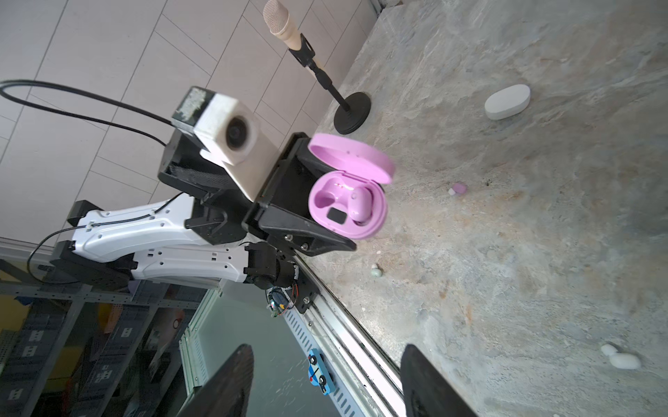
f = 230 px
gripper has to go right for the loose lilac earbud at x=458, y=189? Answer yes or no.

Yes

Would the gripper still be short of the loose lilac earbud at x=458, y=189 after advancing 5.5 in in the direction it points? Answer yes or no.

Yes

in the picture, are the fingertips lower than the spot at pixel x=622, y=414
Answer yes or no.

No

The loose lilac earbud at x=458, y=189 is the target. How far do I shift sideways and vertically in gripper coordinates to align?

9.1 in to the right; 1.8 in down

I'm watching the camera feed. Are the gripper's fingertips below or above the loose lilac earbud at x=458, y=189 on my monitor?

Below

